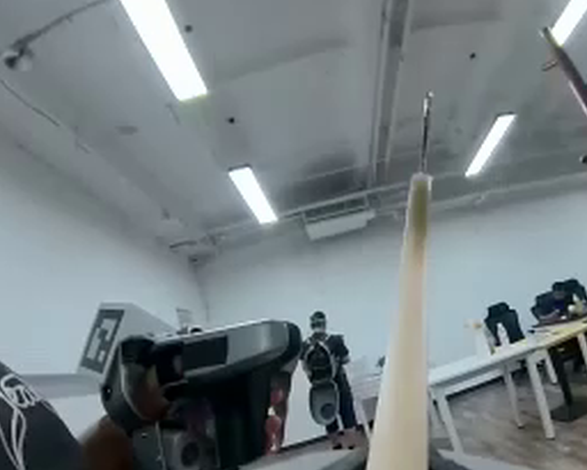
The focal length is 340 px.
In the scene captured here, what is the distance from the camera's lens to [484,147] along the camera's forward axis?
336.0cm

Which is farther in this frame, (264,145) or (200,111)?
(264,145)

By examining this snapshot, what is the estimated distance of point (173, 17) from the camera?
1618 millimetres

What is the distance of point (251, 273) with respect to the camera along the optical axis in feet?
16.98

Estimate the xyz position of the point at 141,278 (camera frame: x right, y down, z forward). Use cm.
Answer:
(-163.7, 43.4, 374.6)

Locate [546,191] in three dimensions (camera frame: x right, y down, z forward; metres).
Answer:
(4.057, -0.828, 4.656)

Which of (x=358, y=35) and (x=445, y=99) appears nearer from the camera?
(x=358, y=35)

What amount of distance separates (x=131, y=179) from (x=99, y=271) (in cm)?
84.3

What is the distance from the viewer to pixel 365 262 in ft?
16.09

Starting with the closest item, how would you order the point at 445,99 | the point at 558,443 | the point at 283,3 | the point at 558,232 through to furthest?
the point at 558,443 < the point at 283,3 < the point at 445,99 < the point at 558,232

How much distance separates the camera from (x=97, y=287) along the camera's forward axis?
295.5 centimetres

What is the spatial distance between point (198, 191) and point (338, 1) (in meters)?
2.49

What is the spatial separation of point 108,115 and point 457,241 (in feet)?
14.65

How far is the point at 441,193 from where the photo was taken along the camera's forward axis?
179.31 inches

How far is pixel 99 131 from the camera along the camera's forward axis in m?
2.86

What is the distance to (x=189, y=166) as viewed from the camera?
11.899 ft

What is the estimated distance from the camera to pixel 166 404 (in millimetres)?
243

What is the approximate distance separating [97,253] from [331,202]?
2.61 m

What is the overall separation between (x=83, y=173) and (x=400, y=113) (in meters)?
3.24

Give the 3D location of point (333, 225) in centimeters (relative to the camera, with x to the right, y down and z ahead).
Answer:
(53.0, -12.8, 470.5)

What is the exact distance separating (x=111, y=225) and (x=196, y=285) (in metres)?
1.89

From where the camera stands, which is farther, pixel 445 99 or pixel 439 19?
pixel 445 99

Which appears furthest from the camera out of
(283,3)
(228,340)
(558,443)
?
(283,3)
